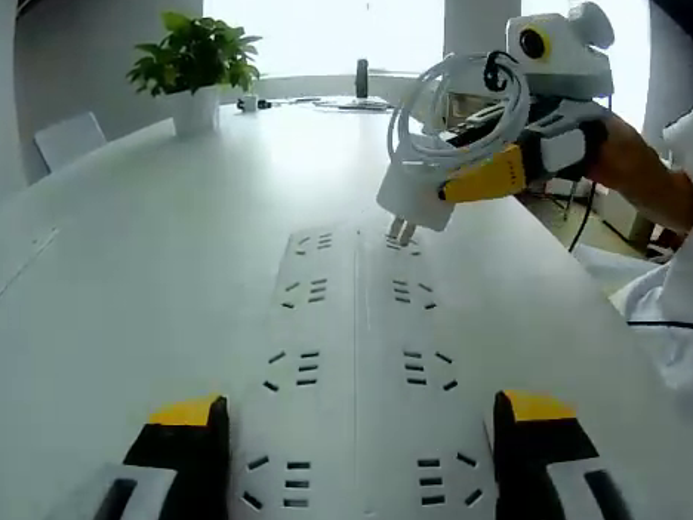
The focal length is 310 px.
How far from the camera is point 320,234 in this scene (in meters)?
0.240

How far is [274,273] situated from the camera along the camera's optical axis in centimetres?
21.6

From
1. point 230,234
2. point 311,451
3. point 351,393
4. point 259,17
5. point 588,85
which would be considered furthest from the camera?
point 259,17

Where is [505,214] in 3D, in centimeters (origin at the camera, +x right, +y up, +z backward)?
(16.7, 4.8, -29.6)

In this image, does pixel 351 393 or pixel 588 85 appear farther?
pixel 588 85

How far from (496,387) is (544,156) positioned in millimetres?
127

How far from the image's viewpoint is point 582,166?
6.52 inches

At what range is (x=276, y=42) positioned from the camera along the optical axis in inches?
71.55

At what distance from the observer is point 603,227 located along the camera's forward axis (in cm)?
196.8

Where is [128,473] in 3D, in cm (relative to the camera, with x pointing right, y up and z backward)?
(-5.9, -5.7, -5.3)

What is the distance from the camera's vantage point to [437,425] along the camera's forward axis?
10.1 centimetres

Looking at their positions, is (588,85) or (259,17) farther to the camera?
(259,17)

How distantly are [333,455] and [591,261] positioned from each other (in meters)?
0.467

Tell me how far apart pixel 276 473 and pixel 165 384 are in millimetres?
89

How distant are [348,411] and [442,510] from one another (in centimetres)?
5.1

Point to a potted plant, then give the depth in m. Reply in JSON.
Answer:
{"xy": [194, 65], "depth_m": 0.599}

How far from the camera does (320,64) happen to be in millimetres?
1945

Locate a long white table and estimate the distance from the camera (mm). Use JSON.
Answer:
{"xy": [88, 311], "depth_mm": 173}

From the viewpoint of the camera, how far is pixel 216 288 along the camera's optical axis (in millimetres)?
202
